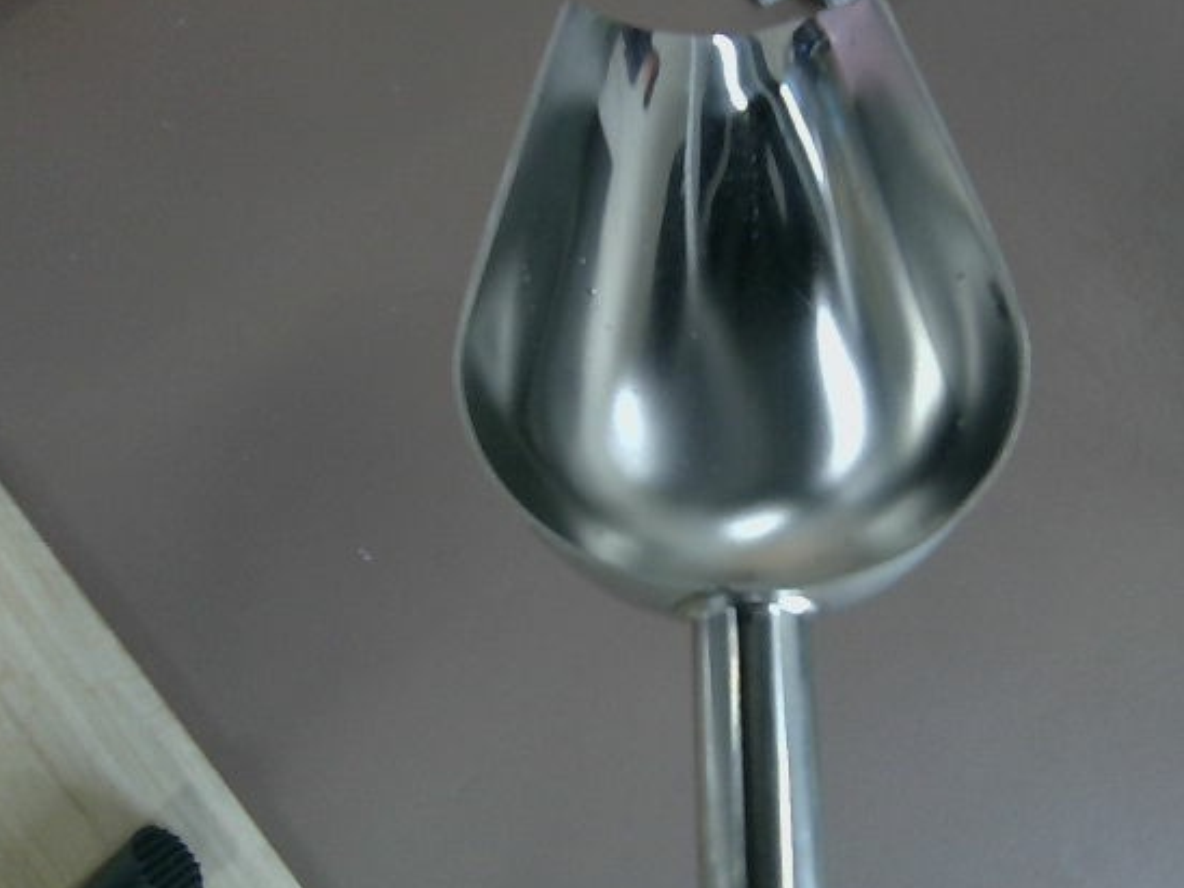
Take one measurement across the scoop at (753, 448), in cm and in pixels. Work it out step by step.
Real size ≈ 8.2 cm
Edges: (549, 541), (1023, 326)
Size in the image = √((1023 - 549)² + (541 - 326)²) = 520 px
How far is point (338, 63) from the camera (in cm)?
40.6
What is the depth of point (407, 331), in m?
0.396
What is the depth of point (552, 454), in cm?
14.3
